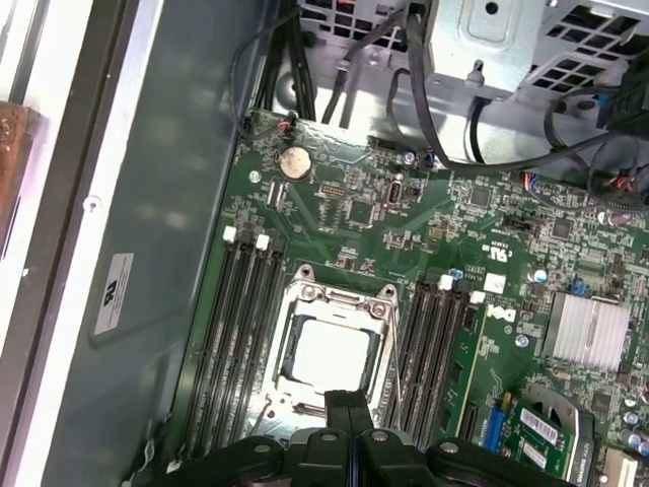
The estimated distance from the finned silver heat sink at pixel [588, 329] to the cpu at pixel [327, 358] is 7 in.
The real width of the finned silver heat sink is roughly 2 in.
